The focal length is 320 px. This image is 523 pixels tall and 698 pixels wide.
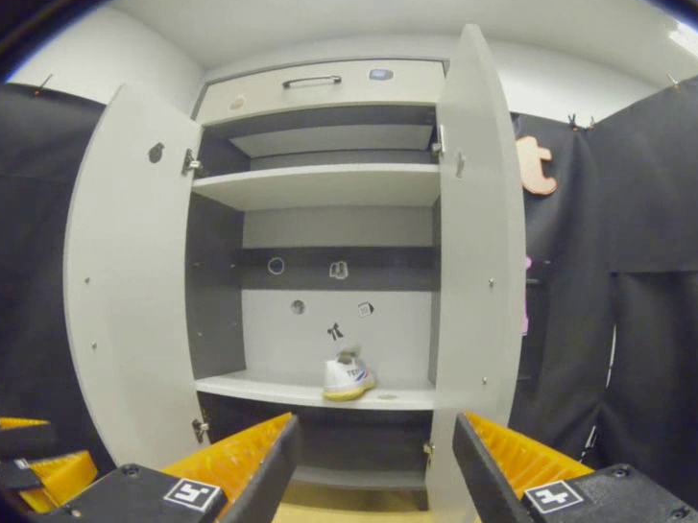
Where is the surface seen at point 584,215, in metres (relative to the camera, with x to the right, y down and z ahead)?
(0.879, -0.237, 0.906)

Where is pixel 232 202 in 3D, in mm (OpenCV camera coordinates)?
(-282, -170, 698)

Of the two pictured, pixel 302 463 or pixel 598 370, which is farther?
pixel 598 370

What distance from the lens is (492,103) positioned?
0.707 ft

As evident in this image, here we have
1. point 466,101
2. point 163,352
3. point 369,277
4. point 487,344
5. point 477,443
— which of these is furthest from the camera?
point 369,277

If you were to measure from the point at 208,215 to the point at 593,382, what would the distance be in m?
1.43

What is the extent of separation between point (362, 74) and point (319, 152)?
1.015ft

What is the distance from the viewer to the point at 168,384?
1.458 ft

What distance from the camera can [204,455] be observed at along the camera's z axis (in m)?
0.09

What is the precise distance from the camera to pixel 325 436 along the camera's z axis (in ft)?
2.13

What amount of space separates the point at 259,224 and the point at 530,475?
83.0 cm

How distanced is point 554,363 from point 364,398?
2.650 ft

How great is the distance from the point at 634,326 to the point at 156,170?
1.44 metres

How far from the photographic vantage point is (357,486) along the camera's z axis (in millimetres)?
434

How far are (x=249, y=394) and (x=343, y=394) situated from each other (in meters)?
0.18

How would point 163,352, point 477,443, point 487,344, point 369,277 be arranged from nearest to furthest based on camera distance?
point 477,443
point 487,344
point 163,352
point 369,277

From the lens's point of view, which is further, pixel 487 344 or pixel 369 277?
pixel 369 277

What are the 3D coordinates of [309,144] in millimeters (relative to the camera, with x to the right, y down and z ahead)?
(-104, -342, 731)

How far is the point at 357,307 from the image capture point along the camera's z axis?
75.5 cm

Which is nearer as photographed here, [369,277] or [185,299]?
[185,299]

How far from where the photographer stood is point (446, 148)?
0.43 m

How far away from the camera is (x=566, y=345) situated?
861 mm

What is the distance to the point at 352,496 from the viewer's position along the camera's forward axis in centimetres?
51.0
